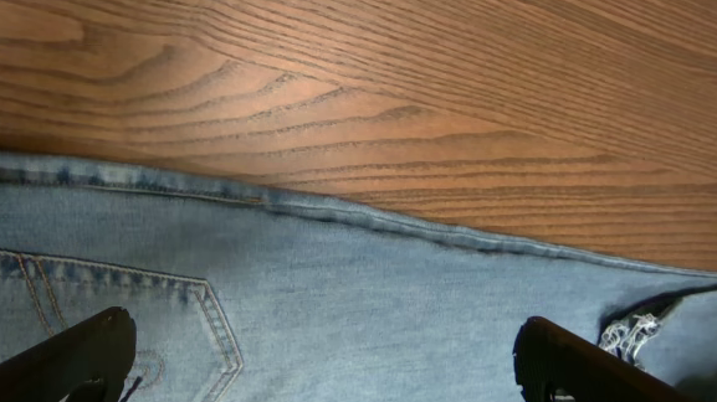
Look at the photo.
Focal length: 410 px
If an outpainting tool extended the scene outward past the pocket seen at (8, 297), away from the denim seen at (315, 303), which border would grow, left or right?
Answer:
Left
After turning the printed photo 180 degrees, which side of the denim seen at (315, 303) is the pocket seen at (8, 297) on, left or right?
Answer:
Right
